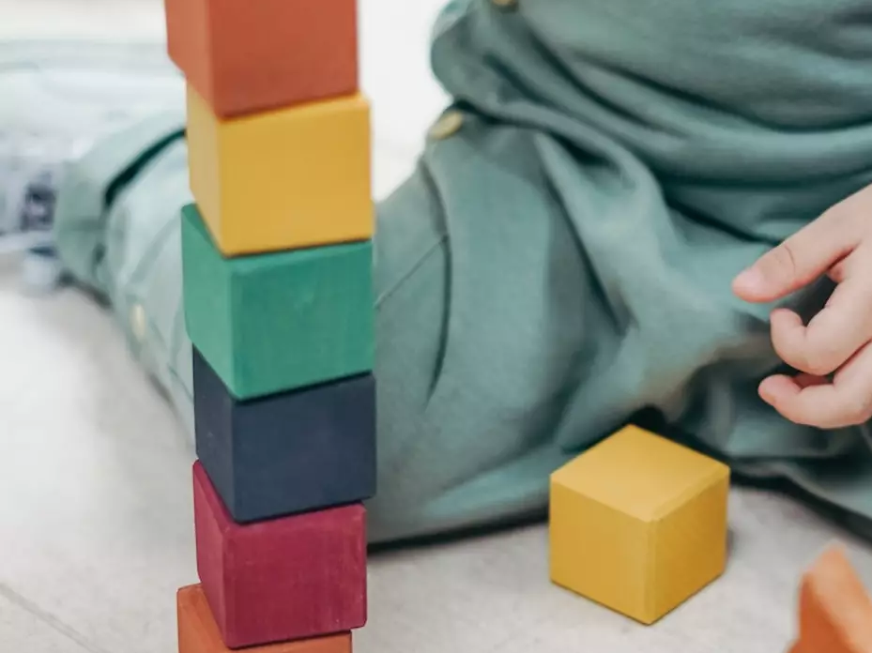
Prompt: depth from camera for the orange wooden block @ (262, 25)
I need it in inches. Roughly is fine.
Response: approximately 35 in

Prompt: Find the distance between the wooden block tower @ (268, 78) and the camera. I need it in inches. Roughly is fine.
Response: approximately 36 in

